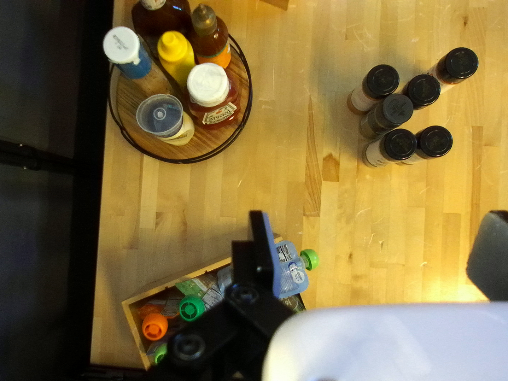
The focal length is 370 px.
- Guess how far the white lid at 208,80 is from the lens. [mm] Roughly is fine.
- 469 mm.
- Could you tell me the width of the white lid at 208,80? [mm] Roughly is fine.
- 52 mm.
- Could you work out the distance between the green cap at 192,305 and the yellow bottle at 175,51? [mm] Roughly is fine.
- 332 mm.
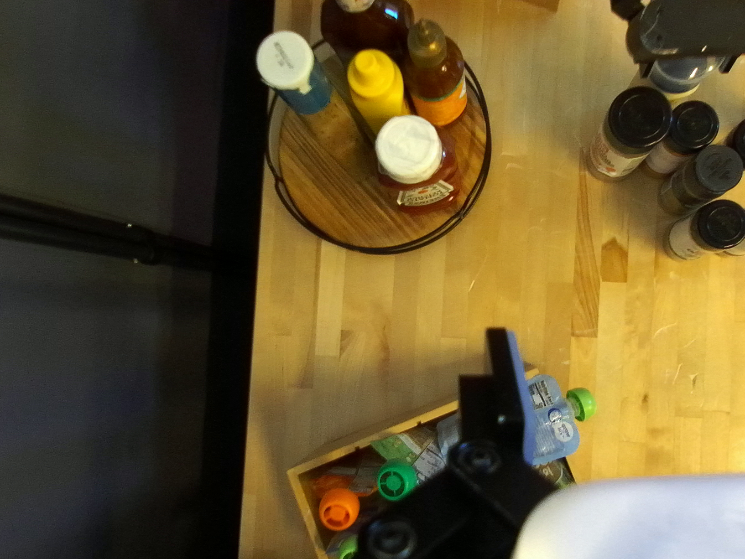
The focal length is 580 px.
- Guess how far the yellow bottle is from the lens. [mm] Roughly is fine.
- 483 mm.
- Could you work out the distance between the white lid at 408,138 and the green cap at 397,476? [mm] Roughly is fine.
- 277 mm.
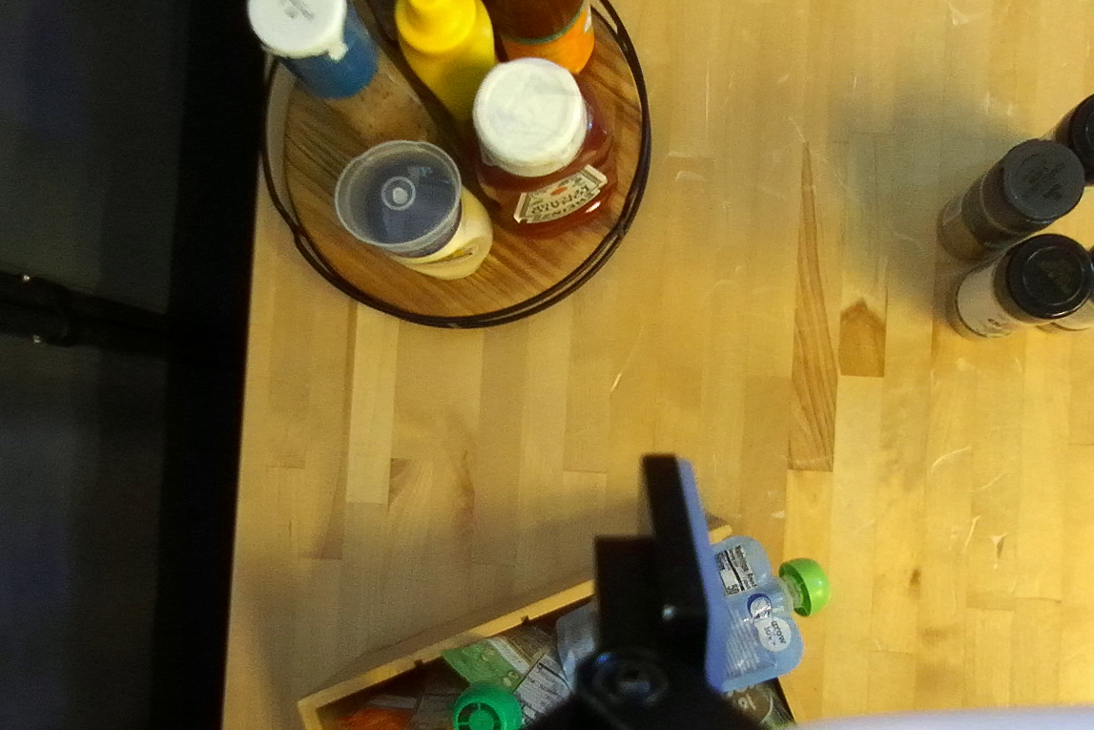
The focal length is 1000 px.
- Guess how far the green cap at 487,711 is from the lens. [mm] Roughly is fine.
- 483 mm.
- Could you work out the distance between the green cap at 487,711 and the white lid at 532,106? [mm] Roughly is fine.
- 289 mm.
